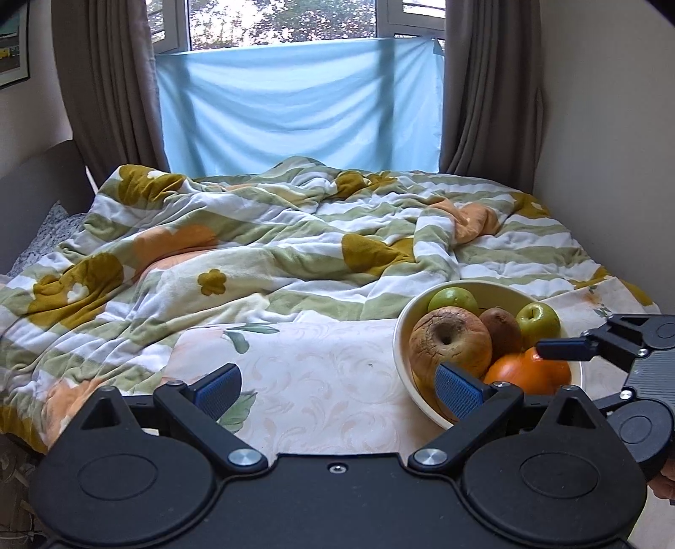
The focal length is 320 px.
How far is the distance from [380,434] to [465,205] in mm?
851

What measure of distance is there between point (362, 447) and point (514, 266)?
660 mm

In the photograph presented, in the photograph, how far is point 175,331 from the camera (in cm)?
56.7

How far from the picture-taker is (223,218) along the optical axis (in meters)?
0.754

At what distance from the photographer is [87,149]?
0.954 meters

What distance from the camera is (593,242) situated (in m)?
0.815

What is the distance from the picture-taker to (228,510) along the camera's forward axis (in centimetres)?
4.5

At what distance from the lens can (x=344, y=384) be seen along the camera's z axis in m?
0.271

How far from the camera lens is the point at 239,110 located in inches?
45.34

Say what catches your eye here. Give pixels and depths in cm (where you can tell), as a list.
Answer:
- window [295,21]
- bowl [426,405]: 21.5 cm

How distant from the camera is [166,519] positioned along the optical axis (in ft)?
0.126

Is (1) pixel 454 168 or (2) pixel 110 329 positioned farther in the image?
(1) pixel 454 168

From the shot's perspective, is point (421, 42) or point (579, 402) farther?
point (421, 42)

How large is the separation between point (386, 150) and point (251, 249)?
0.945 metres

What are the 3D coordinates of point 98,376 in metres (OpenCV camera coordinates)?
(-0.478, 0.160, 0.478)

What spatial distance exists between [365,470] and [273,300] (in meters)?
0.584

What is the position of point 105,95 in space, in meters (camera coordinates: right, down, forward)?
(-0.940, -0.809, 0.805)

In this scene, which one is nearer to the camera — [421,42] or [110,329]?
[110,329]
